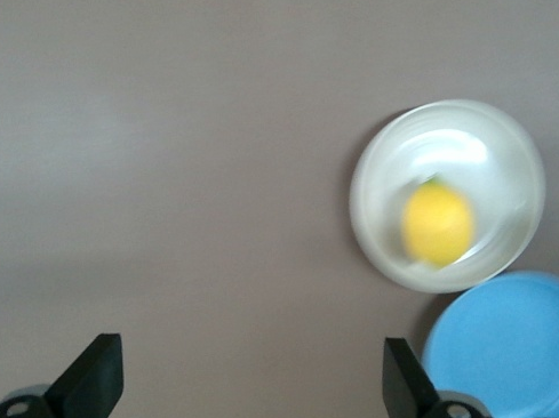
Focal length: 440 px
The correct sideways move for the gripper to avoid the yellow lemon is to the left.
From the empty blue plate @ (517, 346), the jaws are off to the left as seen in the photo.
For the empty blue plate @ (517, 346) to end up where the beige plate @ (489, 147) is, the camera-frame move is 45 mm left, 222 mm up and 28 mm back.
